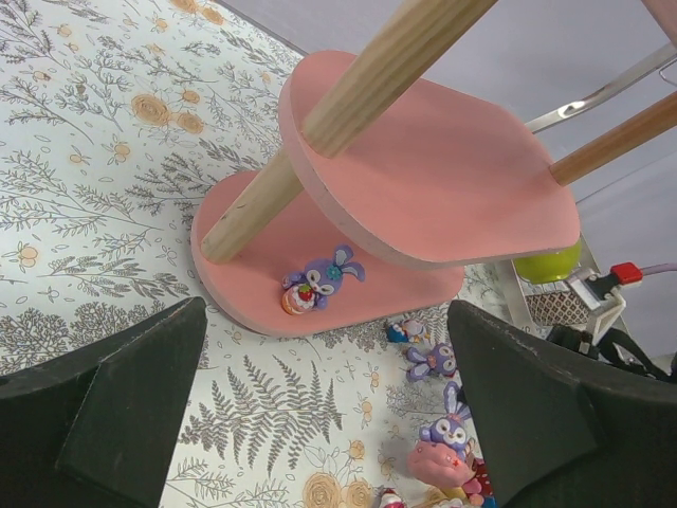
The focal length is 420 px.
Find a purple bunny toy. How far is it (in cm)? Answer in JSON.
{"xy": [309, 288], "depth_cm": 37.1}
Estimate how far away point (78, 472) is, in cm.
7.5
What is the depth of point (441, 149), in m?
0.34
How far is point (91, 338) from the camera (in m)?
0.31
